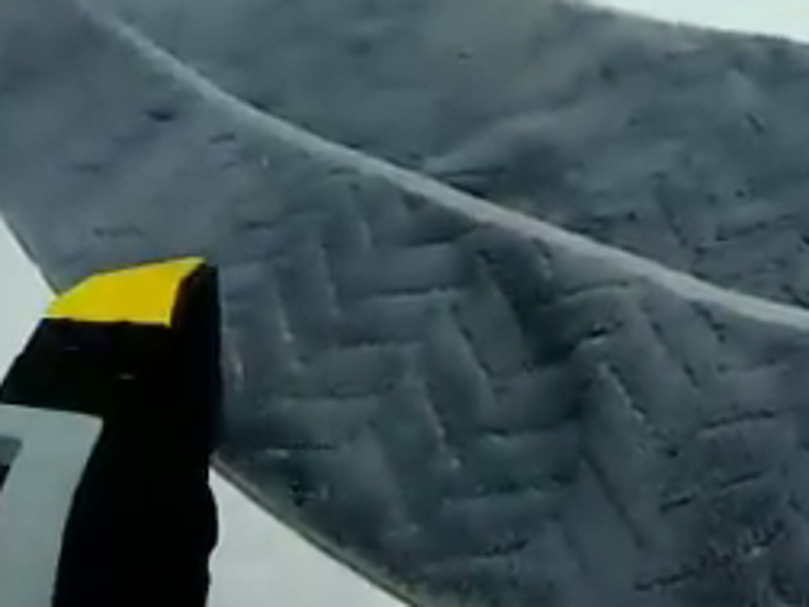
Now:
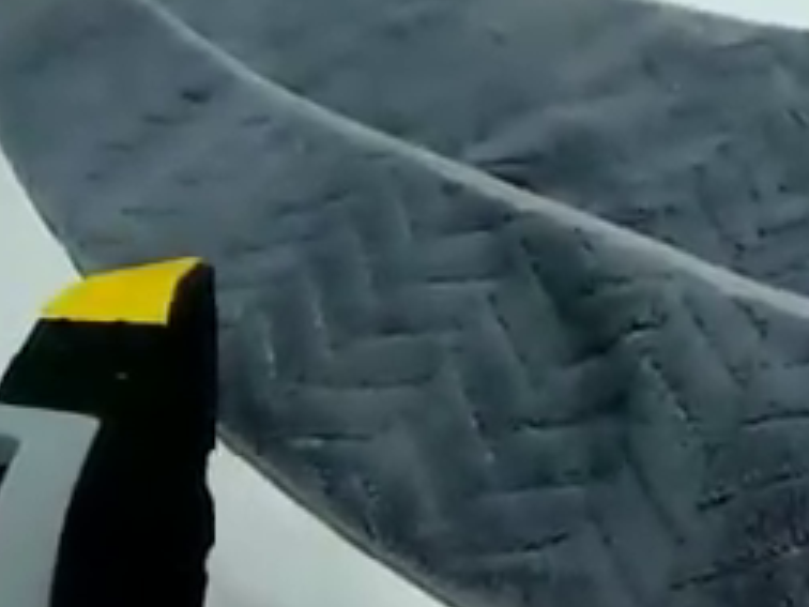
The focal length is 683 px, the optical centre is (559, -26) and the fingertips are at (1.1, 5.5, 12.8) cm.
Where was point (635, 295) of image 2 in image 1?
[592, 303]
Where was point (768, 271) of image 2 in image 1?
[728, 275]
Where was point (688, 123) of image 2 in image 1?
[647, 131]
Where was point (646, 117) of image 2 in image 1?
[605, 126]
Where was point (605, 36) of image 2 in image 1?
[564, 47]
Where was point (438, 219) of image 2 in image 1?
[399, 232]
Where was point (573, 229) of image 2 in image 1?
[532, 239]
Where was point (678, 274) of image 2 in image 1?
[637, 281]
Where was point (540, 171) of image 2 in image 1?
[500, 182]
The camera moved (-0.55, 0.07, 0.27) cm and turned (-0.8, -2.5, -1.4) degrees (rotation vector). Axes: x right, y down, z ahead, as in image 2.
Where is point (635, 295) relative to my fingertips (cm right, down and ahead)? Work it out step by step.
Same point in image 1: (592, 303)
Lens distortion: too large to triangulate
Estimated depth ≈ 16.1 cm
Right of the camera ≈ 2.0 cm
Down from the camera ≈ 8.3 cm
From the fingertips = (right, down, depth) − fingertips = (2.0, 8.3, 16.1) − (1.1, 5.5, 12.8) = (0.9, 2.8, 3.3) cm
If I closed now, would that point be between the fingertips? no
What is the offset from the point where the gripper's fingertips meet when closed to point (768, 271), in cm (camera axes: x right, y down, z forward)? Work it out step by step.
Same point in image 1: (728, 275)
Lens distortion: too large to triangulate
Estimated depth ≈ 16.3 cm
Right of the camera ≈ 5.6 cm
Down from the camera ≈ 7.9 cm
From the fingertips = (right, down, depth) − fingertips = (5.6, 7.9, 16.3) − (1.1, 5.5, 12.8) = (4.5, 2.4, 3.5) cm
If I closed now, would that point be between the fingertips? no
